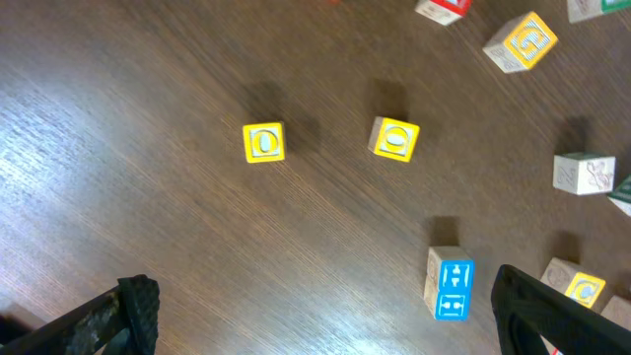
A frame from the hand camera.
**Any idea how wide the blue double block at (456, 269) is? Answer in cm. Reply in plain English.**
Approximately 3.0 cm.

**Judging by the image, how wide do you think the yellow block at (263, 134) is? Answer in cm. Reply in plain English.**
It's about 3.1 cm across.

**I want to know how far the yellow block at (263, 134) is from the camera. Answer in cm. Reply in plain English.**
The camera is 25.5 cm from the yellow block at (263, 134).

**Quick one: depth of the blue double block at (456, 269)? Answer in cm. Reply in plain English.**
Approximately 28.4 cm.

